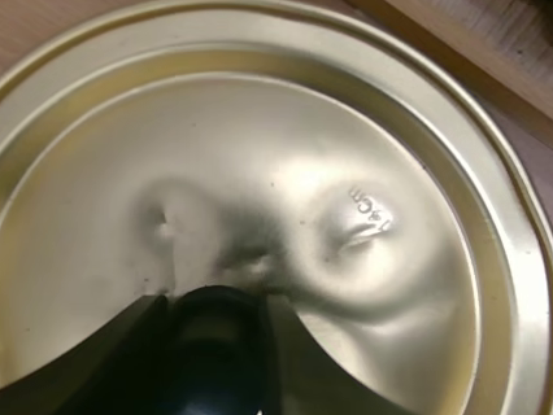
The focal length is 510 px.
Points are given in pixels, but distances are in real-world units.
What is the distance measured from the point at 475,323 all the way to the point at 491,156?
0.04 metres

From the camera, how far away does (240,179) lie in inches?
5.23

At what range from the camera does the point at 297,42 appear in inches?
4.85

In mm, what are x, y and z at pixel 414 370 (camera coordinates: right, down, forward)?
(37, 43, 138)

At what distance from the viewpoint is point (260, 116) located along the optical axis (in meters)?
0.13

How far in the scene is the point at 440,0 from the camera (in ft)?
0.59

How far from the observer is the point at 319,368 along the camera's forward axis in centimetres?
8.6

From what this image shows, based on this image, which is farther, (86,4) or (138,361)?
(86,4)

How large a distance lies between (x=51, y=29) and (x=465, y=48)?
0.506ft

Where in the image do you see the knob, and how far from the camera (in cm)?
[213,380], 11.0 cm

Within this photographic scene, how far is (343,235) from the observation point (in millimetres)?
134

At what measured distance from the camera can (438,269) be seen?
134 millimetres

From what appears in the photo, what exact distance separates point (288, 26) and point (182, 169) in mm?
45

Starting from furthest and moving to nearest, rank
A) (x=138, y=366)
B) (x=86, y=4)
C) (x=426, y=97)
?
(x=86, y=4) → (x=426, y=97) → (x=138, y=366)

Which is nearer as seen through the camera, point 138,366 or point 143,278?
point 138,366

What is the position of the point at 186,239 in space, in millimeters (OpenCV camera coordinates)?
(-24, 8, 135)

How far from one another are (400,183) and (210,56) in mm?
58

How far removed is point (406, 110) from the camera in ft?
0.41
